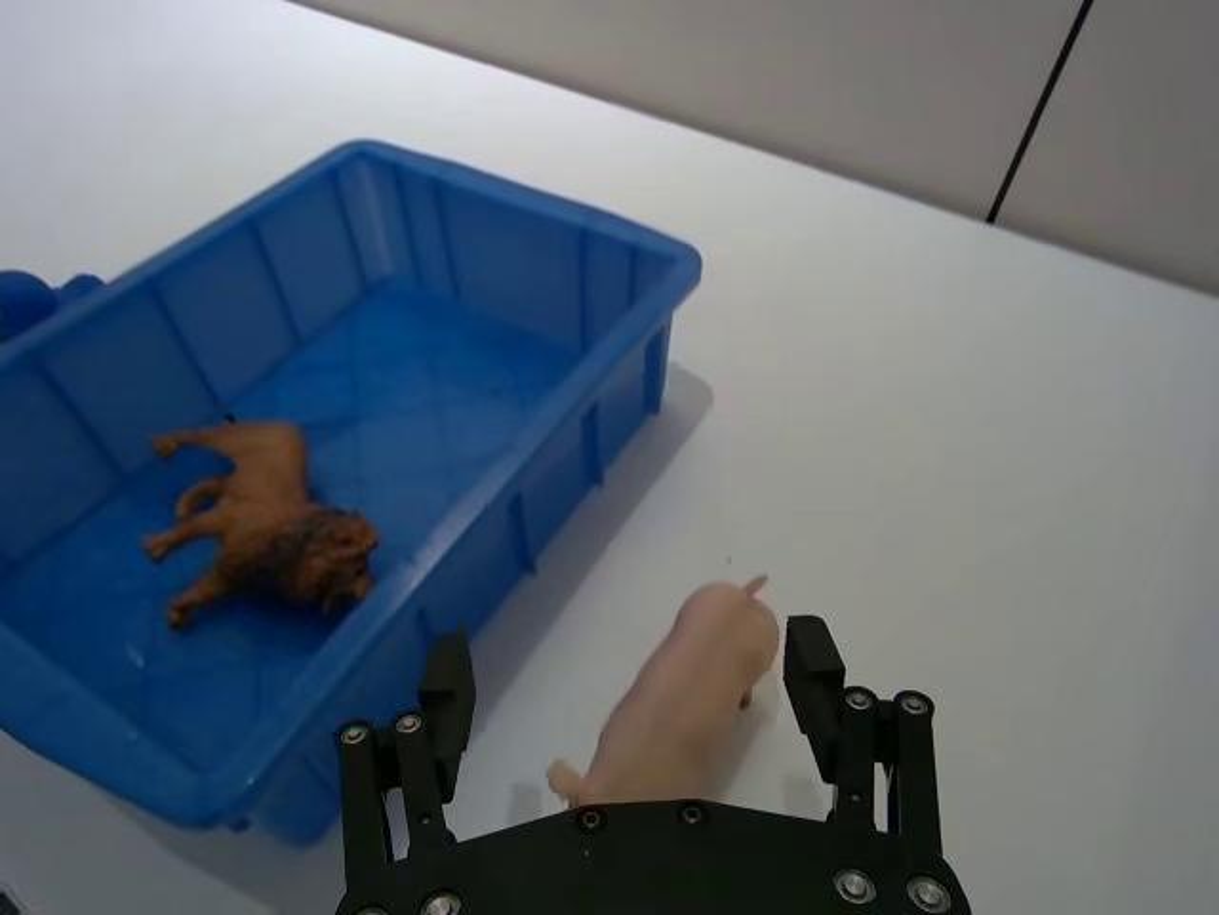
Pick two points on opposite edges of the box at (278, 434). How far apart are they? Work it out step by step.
Actual size: about 18.2 cm
Edges: (95, 290), (497, 607)
Size in the image = sqrt((497 - 95)^2 + (607 - 290)^2) = 512 px
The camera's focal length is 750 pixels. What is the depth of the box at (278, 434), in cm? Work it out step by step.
Depth = focal length * actual size / size in the image = 750 * 18.2 / 512 = 26.7 cm
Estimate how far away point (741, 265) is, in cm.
39.9
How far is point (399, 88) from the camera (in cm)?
52.5
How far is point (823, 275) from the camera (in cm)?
39.4
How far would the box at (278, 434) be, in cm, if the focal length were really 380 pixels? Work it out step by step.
Depth = focal length * actual size / size in the image = 380 * 18.2 / 512 = 13.5 cm
